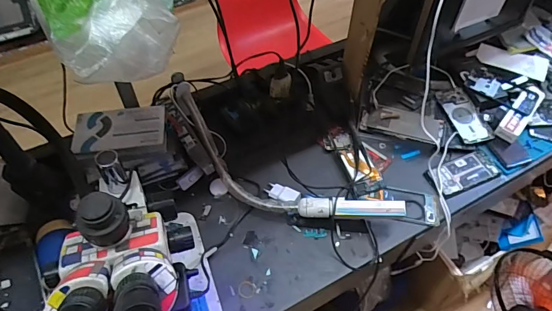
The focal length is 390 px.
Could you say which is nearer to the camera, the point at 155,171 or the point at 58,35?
the point at 58,35

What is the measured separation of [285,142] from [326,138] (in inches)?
3.68

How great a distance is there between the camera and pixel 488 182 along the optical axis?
2.765 feet

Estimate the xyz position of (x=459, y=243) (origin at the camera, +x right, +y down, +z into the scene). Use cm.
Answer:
(62.2, 29.8, 132.9)

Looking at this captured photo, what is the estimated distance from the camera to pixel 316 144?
0.892 m

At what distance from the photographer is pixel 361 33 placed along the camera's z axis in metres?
0.839

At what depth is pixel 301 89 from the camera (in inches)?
36.11

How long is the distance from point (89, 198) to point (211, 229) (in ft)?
1.218

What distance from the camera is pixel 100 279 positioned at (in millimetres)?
379

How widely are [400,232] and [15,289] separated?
0.685 metres

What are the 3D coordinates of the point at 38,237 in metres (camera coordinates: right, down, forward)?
(-0.408, 0.141, 0.674)

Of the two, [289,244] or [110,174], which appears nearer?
[110,174]

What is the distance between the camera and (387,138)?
89.5cm

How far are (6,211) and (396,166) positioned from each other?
784 millimetres

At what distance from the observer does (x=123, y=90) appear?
77.8cm

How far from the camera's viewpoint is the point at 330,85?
928 mm

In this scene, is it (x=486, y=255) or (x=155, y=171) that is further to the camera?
(x=486, y=255)

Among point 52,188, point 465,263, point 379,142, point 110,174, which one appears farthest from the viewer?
point 465,263

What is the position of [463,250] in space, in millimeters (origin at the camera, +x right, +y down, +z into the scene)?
(632, 321, 1322)

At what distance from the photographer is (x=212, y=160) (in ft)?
2.611

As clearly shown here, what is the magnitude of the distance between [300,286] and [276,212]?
148 millimetres

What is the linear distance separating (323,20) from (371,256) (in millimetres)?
1589

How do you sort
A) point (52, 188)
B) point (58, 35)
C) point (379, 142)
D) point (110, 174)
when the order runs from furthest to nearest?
point (379, 142) > point (52, 188) > point (110, 174) > point (58, 35)
